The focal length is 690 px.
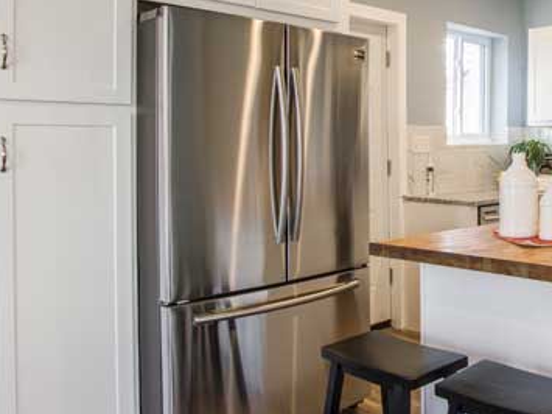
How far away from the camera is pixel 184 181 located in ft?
8.47

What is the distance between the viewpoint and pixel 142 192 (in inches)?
105

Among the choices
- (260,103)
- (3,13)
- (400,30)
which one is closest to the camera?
(3,13)

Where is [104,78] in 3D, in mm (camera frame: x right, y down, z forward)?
(-610, -460, 2594)

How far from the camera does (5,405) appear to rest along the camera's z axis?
2.41m

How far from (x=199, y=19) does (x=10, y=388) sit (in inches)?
56.9

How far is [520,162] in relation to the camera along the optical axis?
220 cm

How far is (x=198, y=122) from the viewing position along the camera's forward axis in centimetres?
262

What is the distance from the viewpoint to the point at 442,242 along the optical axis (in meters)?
2.33

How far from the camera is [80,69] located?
99.9 inches

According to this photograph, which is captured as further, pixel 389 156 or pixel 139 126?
pixel 389 156

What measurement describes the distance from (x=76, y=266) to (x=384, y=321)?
272cm

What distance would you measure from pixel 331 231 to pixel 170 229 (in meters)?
0.82

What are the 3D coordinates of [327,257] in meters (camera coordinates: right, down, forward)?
(0.23, 0.23, 3.08)

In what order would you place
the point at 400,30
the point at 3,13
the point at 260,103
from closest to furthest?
the point at 3,13, the point at 260,103, the point at 400,30

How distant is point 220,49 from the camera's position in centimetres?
266

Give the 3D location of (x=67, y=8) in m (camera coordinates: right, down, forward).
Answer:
(-0.71, -0.68, 2.50)

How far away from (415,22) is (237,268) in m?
2.78

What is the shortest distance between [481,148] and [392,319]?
1587mm

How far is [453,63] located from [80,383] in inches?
153

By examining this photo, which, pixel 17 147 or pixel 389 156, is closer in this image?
pixel 17 147

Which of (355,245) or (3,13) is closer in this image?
(3,13)

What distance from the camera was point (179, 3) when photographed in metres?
2.85
